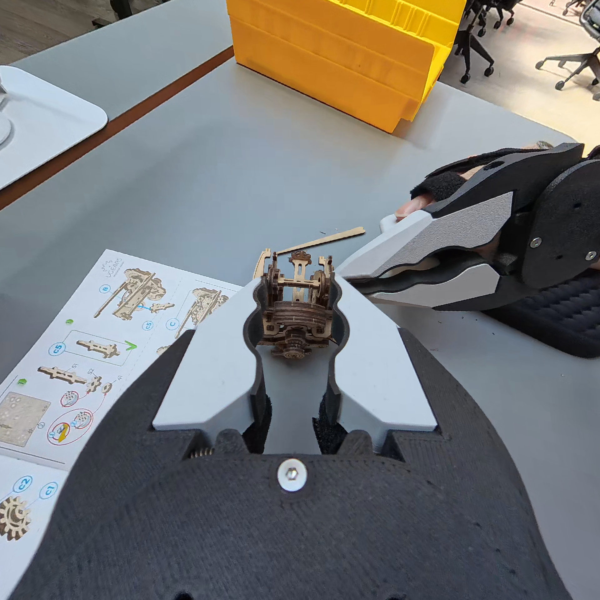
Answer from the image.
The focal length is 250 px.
Out of the brown wooden model at (297, 311) and the thin wooden stick at (321, 240), the one further from the camera is the thin wooden stick.
Comparing how far the open instruction booklet at (107, 324) and the grey table at (227, 178) are from the camera, the farther is the grey table.
Pixel (40, 285) is at a depth of 8 inches.
